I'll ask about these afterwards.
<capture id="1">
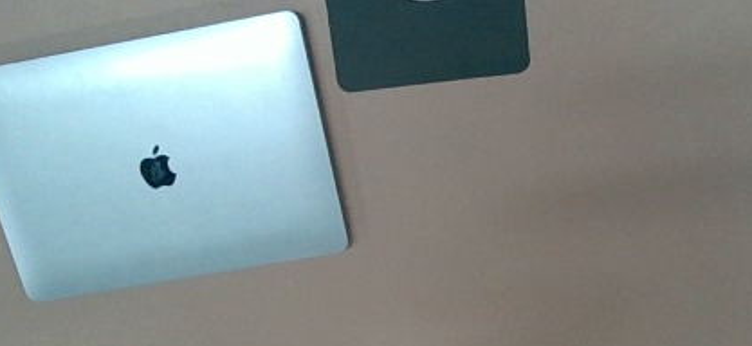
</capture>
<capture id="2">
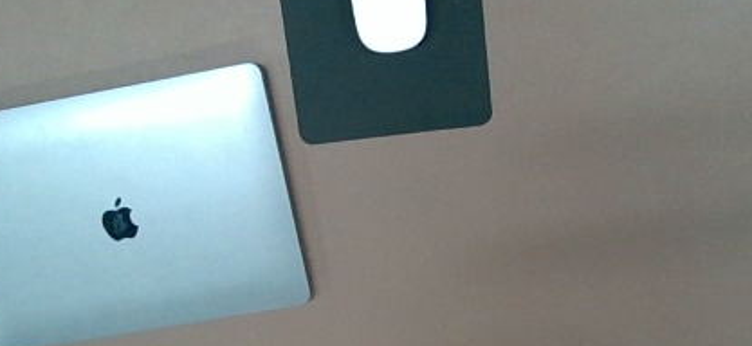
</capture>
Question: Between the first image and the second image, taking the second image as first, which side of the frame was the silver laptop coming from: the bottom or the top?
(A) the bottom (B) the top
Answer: A

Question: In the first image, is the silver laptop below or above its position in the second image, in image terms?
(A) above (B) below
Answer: A

